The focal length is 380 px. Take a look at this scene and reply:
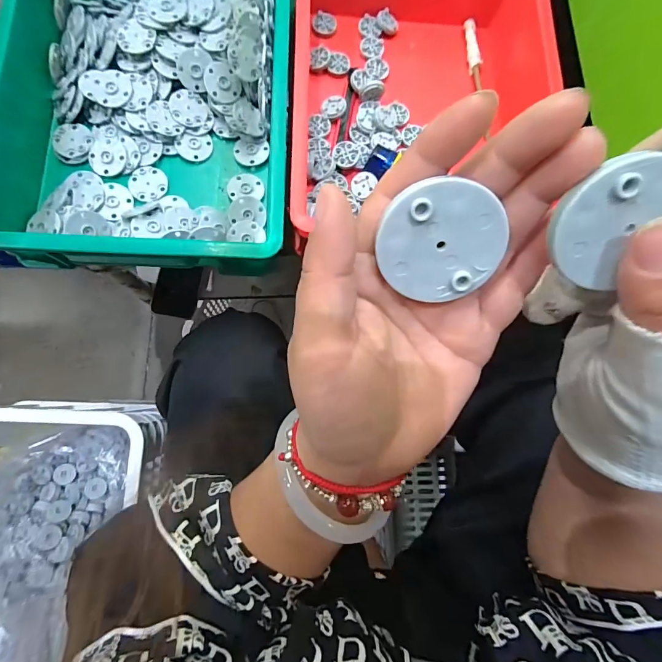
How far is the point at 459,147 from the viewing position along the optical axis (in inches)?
4.62

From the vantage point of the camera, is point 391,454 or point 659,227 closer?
point 659,227

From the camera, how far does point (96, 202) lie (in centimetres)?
36.3

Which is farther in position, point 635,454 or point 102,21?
point 102,21

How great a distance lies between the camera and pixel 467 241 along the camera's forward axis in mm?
131

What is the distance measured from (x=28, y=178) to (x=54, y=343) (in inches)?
33.94

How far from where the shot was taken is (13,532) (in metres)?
0.52

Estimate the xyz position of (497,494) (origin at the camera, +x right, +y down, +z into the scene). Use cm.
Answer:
(15.6, 15.2, 38.7)

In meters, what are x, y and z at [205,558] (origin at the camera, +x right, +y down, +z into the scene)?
(-0.078, 0.138, 0.240)

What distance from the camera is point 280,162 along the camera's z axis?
33.2 centimetres

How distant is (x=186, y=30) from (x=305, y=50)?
0.453ft

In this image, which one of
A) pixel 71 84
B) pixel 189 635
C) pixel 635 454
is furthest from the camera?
pixel 71 84

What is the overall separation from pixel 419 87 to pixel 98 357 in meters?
1.05

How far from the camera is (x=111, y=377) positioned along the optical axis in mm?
1061

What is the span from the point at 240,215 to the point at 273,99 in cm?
11.3

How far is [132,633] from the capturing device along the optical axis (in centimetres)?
22.3

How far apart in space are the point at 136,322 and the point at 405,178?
43.65 inches

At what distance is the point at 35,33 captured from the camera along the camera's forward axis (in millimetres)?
345

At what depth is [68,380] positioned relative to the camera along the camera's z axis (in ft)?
3.40

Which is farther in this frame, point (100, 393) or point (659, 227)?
point (100, 393)

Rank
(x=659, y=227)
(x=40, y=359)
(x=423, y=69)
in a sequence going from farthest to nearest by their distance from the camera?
(x=40, y=359) > (x=423, y=69) > (x=659, y=227)

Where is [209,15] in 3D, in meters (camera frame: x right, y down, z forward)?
(-0.128, -0.330, 0.365)

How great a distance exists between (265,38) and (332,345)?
0.41m
